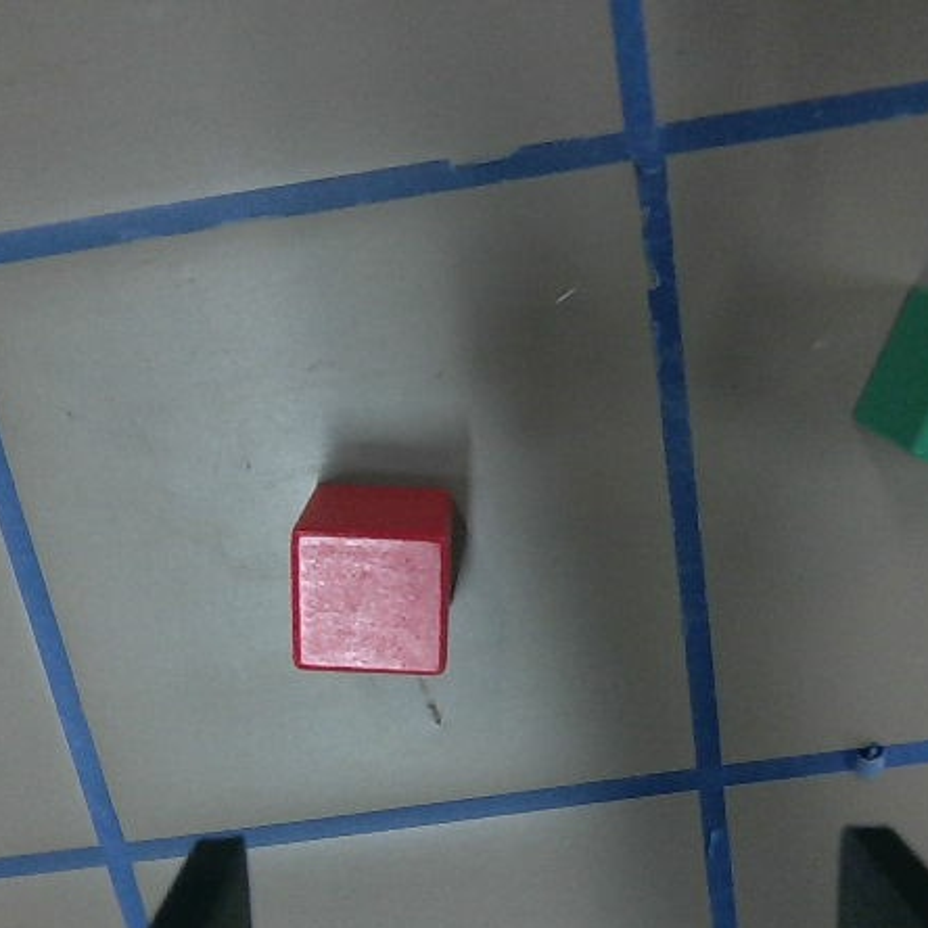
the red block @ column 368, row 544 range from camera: 12 in
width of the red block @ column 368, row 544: 2 in
